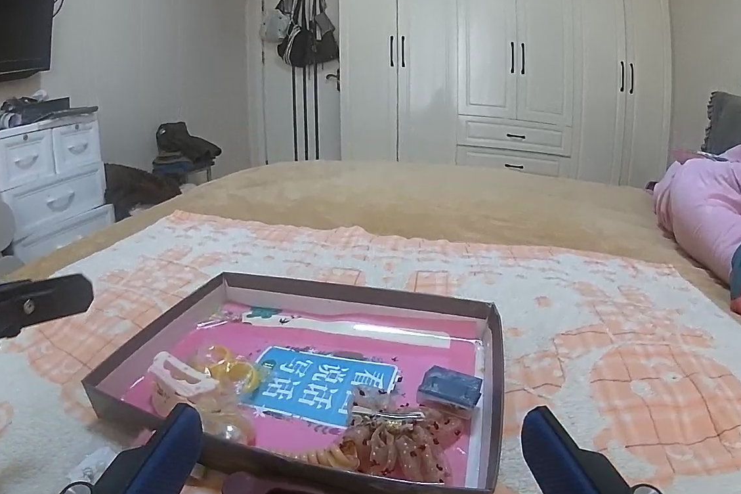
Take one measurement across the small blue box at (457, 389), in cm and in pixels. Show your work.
True size ≈ 4.4 cm
Opposite edges: (422, 382), (481, 394)
Size in the image = √((481 − 422)² + (394 − 382)²) = 60 px
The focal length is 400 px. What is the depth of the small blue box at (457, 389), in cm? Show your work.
Depth = focal length × true size / size in the image = 400 × 4.4 / 60 = 29.3 cm
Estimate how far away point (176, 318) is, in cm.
37.3
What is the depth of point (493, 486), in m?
0.186
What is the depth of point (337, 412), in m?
0.293
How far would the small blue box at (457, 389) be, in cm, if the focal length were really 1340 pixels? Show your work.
Depth = focal length × true size / size in the image = 1340 × 4.4 / 60 = 98.3 cm
